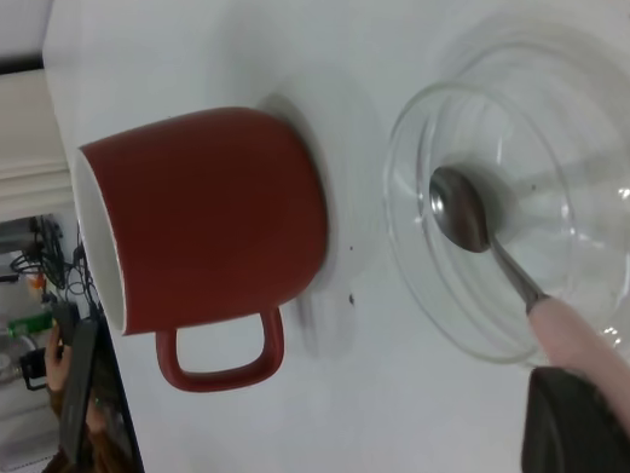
- The red cup at column 202, row 217 — how wide is it in reality? Tell me briefly.
- About 4.3 inches.
- Compute the depth of the red cup at column 202, row 217 in camera coordinates. Tell me briefly.
- Roughly 11.1 inches from the viewpoint.
